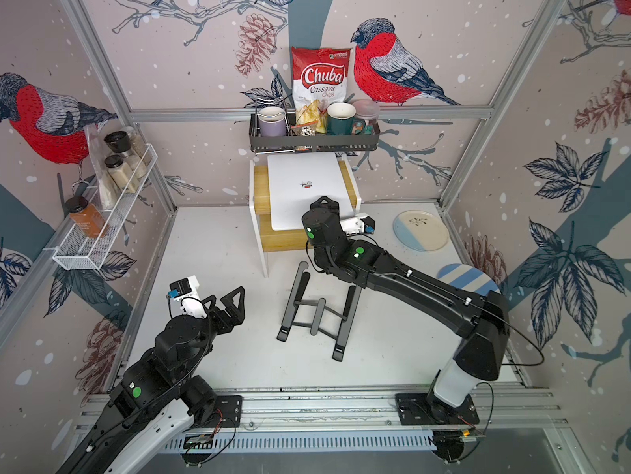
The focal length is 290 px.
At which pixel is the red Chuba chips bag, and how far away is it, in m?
(322, 74), 0.797 m
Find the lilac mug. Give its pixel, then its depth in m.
(271, 119), 0.822 m
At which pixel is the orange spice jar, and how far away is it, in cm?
(83, 214), 66.4 cm
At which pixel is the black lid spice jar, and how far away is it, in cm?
(120, 142), 79.1 cm
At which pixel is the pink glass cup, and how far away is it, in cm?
(368, 110), 86.1 cm
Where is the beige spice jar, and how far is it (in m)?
(120, 172), 0.772 m
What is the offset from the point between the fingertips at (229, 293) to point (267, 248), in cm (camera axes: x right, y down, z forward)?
7.3, -9.5, 20.4
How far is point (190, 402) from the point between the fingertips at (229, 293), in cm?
24.7
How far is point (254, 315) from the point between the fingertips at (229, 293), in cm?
25.6
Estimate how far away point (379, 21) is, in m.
0.786
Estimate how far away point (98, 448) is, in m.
0.442
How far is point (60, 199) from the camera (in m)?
0.699
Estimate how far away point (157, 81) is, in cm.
89.4
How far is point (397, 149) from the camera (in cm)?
111.7
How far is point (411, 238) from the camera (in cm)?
111.2
